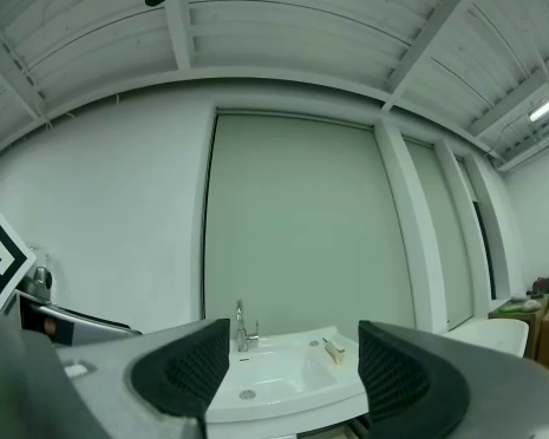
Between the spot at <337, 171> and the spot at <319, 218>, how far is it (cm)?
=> 44.1cm
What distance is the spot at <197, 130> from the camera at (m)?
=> 1.127m
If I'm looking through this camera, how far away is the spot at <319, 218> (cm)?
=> 117.0cm
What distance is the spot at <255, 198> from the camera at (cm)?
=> 116.3cm
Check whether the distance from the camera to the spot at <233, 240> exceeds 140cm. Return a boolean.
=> False
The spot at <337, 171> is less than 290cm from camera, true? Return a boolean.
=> True
